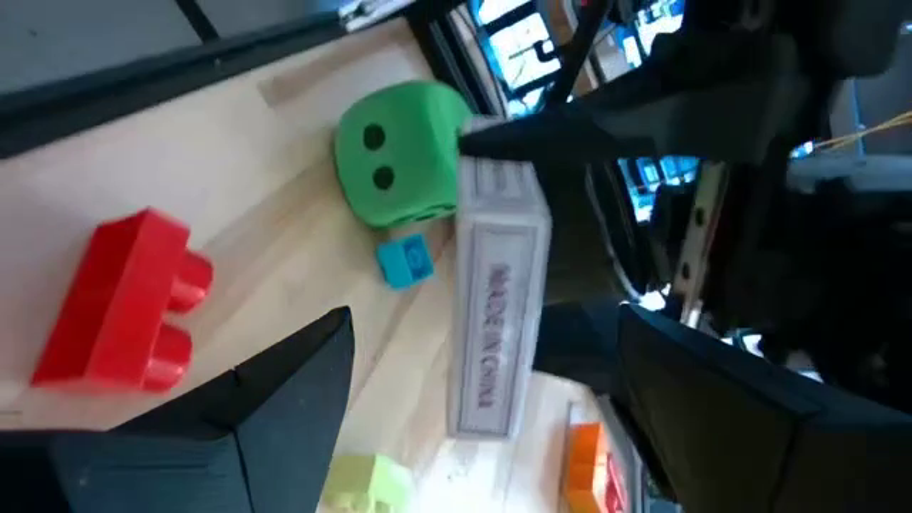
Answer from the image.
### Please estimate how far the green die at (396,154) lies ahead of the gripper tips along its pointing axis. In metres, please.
0.195 m

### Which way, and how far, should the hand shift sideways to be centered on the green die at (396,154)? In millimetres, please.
left: 47 mm

